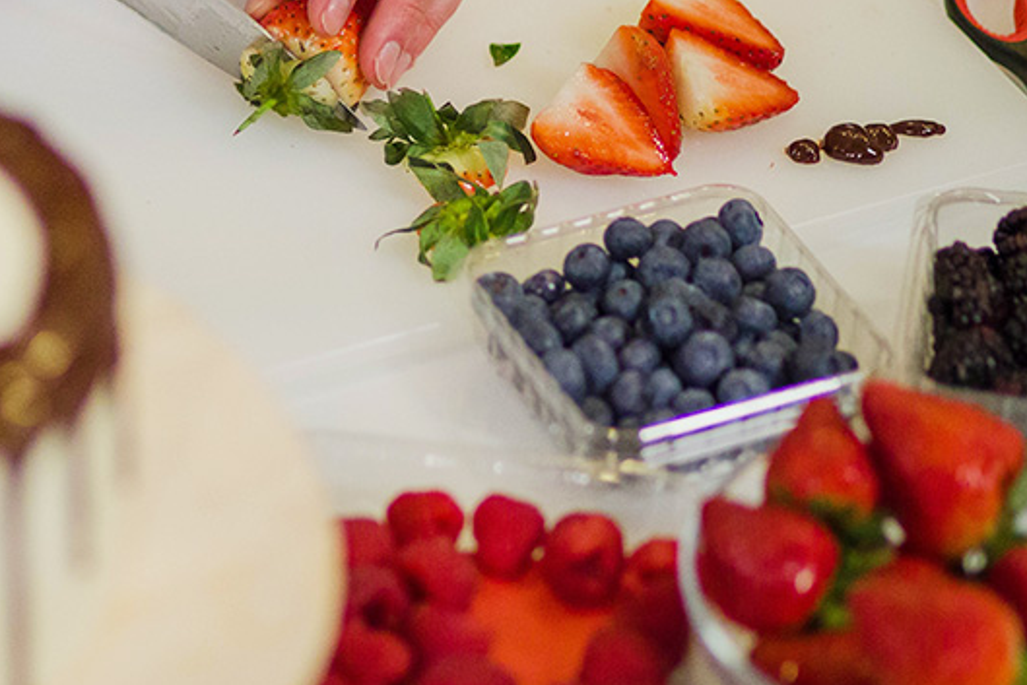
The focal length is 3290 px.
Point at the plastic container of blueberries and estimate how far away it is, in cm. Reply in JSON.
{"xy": [690, 427], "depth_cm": 101.6}
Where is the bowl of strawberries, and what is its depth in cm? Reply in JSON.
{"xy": [917, 602], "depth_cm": 88.7}
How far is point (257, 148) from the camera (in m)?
1.206
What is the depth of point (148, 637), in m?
0.826
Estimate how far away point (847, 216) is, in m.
1.164
